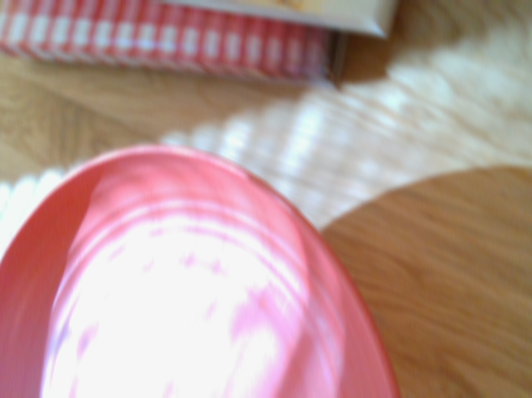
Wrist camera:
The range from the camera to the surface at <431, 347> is 8.5 inches.
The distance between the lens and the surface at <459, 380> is 8.3 inches.
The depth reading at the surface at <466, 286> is 8.4 inches.
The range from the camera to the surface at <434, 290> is 8.6 inches.
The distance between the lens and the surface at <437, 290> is 8.6 inches.
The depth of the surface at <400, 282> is 8.8 inches.
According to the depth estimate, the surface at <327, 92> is 9.6 inches from the camera.
